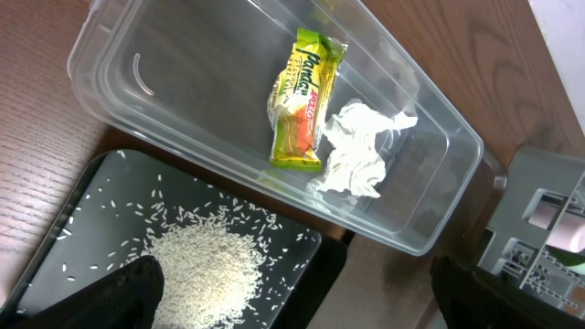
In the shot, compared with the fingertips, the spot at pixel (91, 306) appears lower.
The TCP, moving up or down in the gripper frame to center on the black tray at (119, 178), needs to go 1.6 inches down.
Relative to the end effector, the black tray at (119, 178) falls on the left.
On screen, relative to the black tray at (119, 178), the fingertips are lower.
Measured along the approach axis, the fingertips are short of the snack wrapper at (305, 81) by 7.1 inches.
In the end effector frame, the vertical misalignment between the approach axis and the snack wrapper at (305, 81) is 1.0 inches up.
